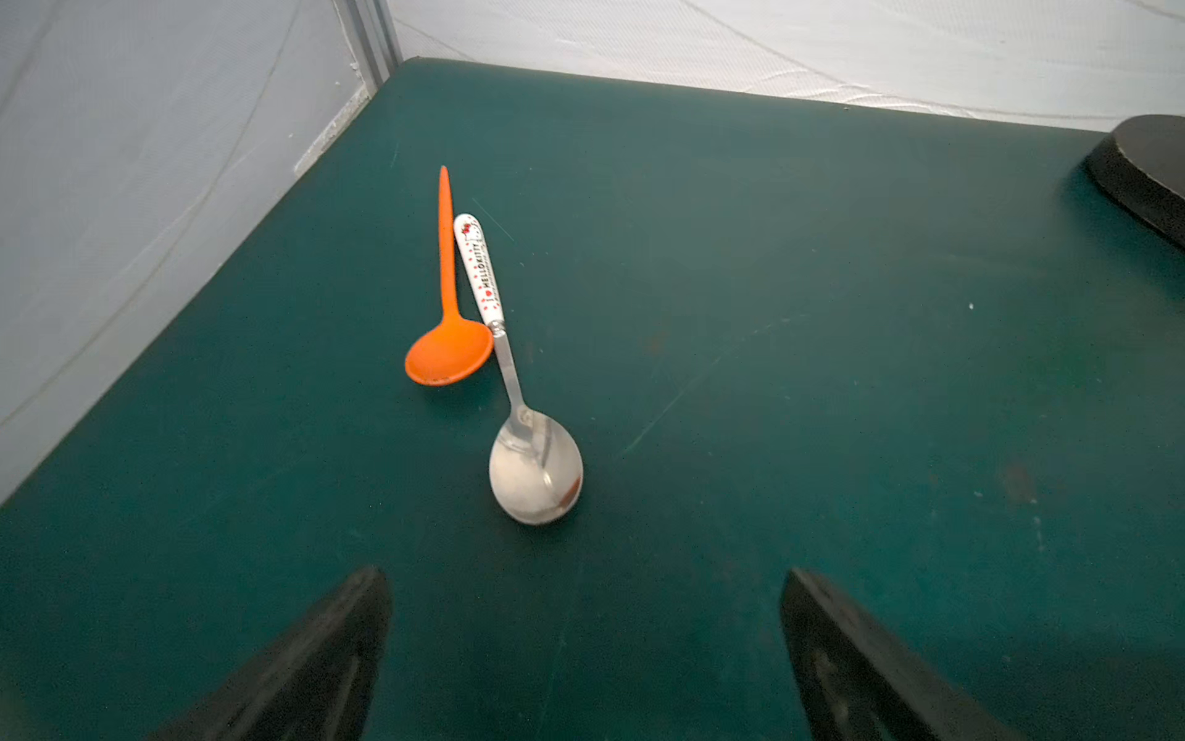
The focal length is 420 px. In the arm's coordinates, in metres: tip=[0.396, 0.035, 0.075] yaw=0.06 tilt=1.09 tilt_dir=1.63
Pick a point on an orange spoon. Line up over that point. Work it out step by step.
Orange spoon: at (448, 308)
Spot straight below the gripper: (588, 624)
Gap right in the picture ≈ -0.071 m
Gap up in the picture ≈ 0.133 m
Picture right, in the arm's axes = (cos(yaw), sin(yaw)) = (cos(0.06), sin(0.06)) = (0.998, 0.060)
Picture up, in the arm's axes = (-sin(yaw), cos(yaw)) = (-0.060, 0.998)
Move = gap right · picture right + gap up · picture up = -0.071 · (0.998, 0.060) + 0.133 · (-0.060, 0.998) = (-0.079, 0.128) m
Target = tip + move = (0.396, 0.035) + (-0.079, 0.128) = (0.317, 0.163) m
Distance to move = √((-0.079)² + 0.128²) = 0.150 m
Lined up before the move (within 0.02 m)? 0.150 ≥ 0.02, so no
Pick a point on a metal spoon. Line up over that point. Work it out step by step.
Metal spoon: at (532, 463)
Spot straight below the gripper: (588, 624)
Gap right in the picture ≈ -0.020 m
Gap up in the picture ≈ 0.046 m
Picture right, in the arm's axes = (cos(yaw), sin(yaw)) = (cos(0.06), sin(0.06)) = (0.998, 0.060)
Picture up, in the arm's axes = (-sin(yaw), cos(yaw)) = (-0.060, 0.998)
Move = gap right · picture right + gap up · picture up = -0.020 · (0.998, 0.060) + 0.046 · (-0.060, 0.998) = (-0.023, 0.045) m
Target = tip + move = (0.396, 0.035) + (-0.023, 0.045) = (0.373, 0.080) m
Distance to move = √((-0.023)² + 0.045²) = 0.051 m
Lined up before the move (within 0.02 m)? 0.051 ≥ 0.02, so no
